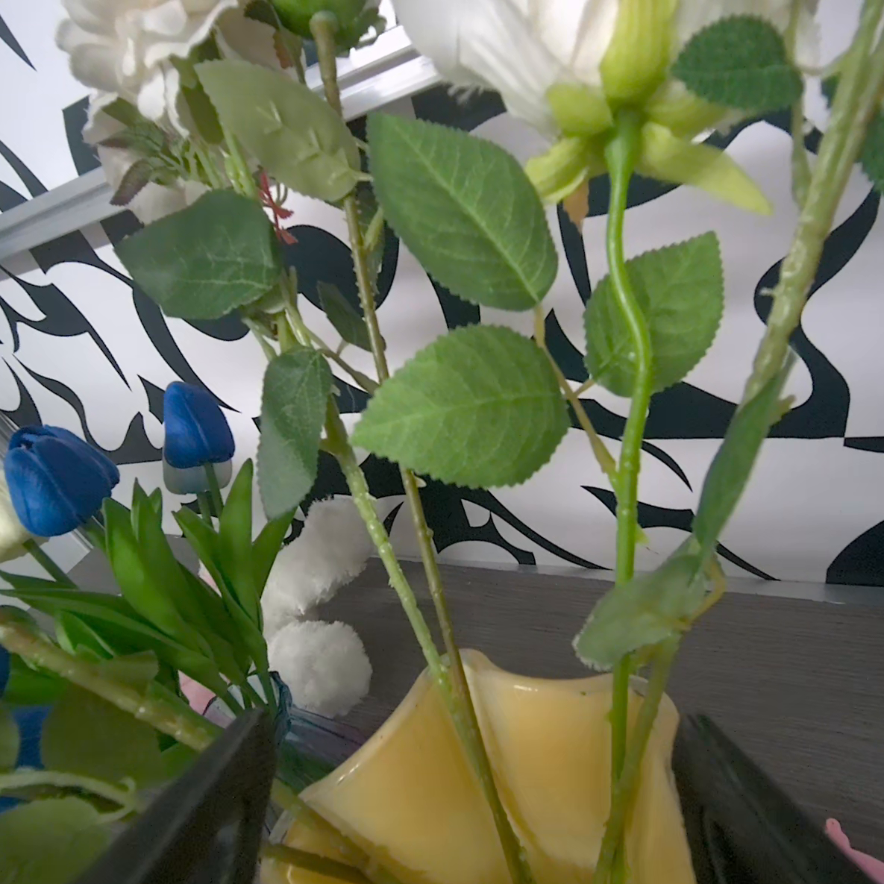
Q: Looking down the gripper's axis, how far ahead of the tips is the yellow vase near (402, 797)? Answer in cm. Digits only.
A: 4.2
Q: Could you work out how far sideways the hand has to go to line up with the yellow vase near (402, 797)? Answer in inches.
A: left by 1.3
